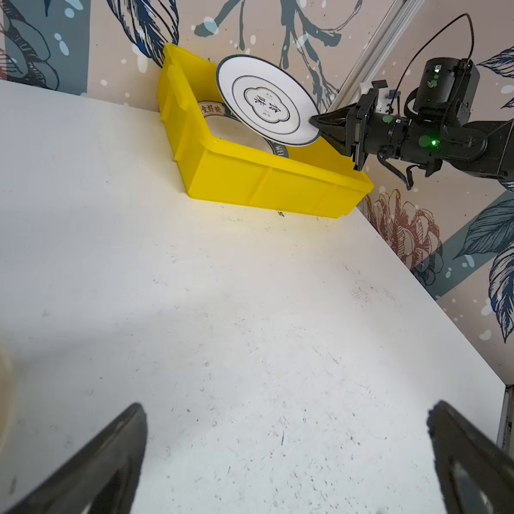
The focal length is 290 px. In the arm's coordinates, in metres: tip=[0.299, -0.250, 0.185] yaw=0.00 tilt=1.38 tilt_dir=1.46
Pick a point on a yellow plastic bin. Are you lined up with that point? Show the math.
Yellow plastic bin: pixel (312, 183)
Where the gripper would land, going straight down: below the picture
Error right in the picture ≈ 0.107 m
Error up in the picture ≈ 0.400 m
Picture right, in the arm's axes = (cos(yaw), sin(yaw)) = (cos(0.00), sin(0.00)) = (1.000, 0.000)
Picture up, in the arm's axes = (-sin(yaw), cos(yaw)) = (0.000, 1.000)
Move = error right × picture right + error up × picture up = 0.107 × (1.000, 0.000) + 0.400 × (0.000, 1.000) = (0.107, 0.400) m
Target = tip + move = (0.299, -0.250) + (0.107, 0.400) = (0.406, 0.150) m
Distance to move = √(0.107² + 0.400²) = 0.414 m
Lined up (within 0.02 m)? 0.414 ≥ 0.02, so no
